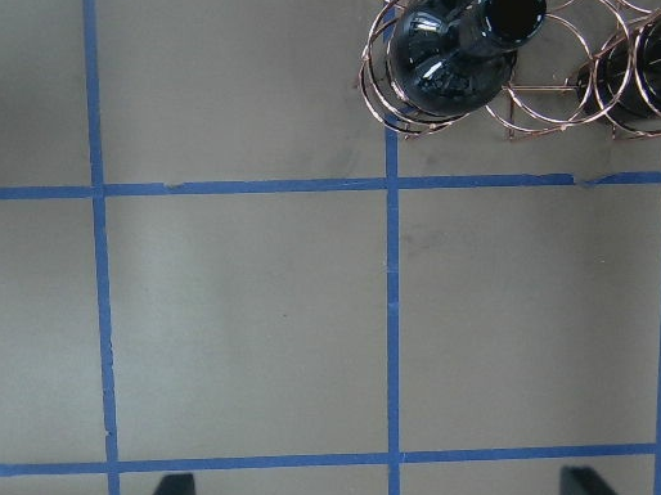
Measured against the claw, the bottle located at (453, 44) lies right.
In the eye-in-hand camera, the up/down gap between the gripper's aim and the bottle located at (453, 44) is 0.15 meters up.
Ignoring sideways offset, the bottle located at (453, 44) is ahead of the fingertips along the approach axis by 0.16 meters.
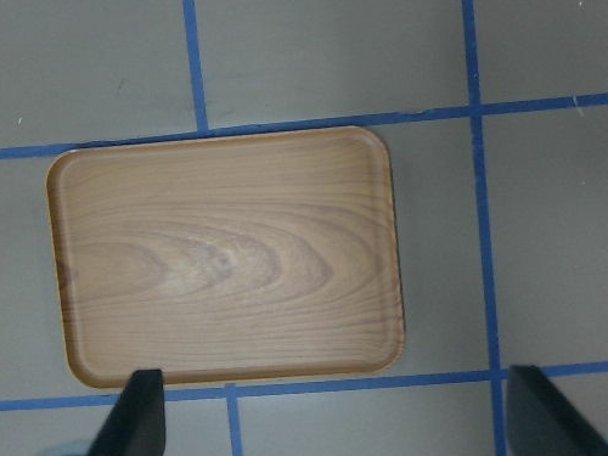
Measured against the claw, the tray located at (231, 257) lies left.
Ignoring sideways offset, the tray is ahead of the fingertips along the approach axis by 0.35 meters.
